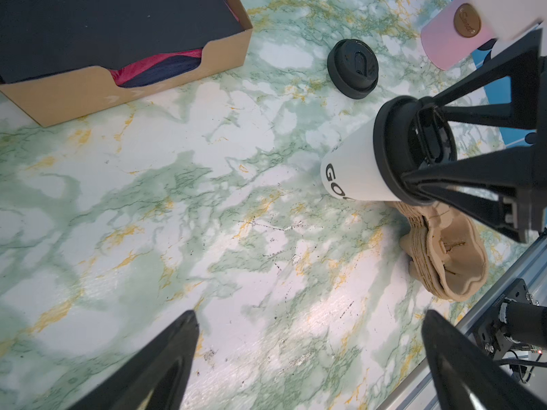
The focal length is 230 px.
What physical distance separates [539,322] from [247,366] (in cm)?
46.3

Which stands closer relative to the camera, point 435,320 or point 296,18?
point 435,320

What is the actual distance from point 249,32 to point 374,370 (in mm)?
416

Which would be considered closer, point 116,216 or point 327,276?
point 116,216

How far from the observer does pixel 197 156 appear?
0.877ft

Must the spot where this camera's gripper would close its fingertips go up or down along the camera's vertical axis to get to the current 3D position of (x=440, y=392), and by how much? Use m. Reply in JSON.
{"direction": "down", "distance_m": 0.018}

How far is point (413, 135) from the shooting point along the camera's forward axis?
0.520ft

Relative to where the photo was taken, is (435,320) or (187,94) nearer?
(435,320)

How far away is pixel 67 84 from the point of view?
0.651 feet

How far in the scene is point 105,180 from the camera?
0.24 metres

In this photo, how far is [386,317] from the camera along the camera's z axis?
1.031 feet

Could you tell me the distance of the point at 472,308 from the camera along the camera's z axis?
374 millimetres

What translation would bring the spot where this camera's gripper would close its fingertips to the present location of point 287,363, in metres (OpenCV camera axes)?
(0.004, 0.119, 0.168)

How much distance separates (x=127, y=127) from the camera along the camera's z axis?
0.25 metres

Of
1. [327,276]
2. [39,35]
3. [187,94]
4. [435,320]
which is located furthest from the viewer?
[327,276]

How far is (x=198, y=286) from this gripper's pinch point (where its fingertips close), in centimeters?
17.9

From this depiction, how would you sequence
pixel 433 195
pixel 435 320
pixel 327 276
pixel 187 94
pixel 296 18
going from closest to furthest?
pixel 435 320 < pixel 433 195 < pixel 187 94 < pixel 327 276 < pixel 296 18

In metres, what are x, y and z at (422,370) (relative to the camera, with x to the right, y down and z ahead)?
(0.219, 0.227, 0.319)

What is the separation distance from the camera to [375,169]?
0.591 feet

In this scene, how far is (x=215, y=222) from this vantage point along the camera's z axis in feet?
0.86

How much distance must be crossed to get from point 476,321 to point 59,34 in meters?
0.64

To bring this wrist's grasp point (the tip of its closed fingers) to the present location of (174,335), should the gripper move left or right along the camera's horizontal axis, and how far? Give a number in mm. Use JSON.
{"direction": "left", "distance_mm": 48}

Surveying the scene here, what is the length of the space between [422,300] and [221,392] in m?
0.30

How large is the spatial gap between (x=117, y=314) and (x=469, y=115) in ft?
1.10

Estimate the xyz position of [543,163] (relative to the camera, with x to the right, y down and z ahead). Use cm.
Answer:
(12.7, -1.8, 9.0)

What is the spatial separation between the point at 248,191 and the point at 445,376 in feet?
0.77

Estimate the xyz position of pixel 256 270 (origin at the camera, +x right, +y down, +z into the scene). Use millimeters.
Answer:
(-16, 68, 270)
